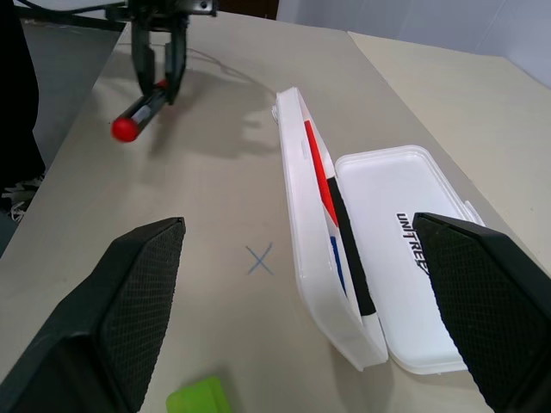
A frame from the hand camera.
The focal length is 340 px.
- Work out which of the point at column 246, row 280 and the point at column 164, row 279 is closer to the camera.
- The point at column 164, row 279
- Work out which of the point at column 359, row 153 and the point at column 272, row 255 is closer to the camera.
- The point at column 272, row 255
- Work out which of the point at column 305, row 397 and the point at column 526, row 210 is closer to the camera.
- The point at column 305, row 397
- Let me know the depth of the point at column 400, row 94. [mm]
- 486 millimeters
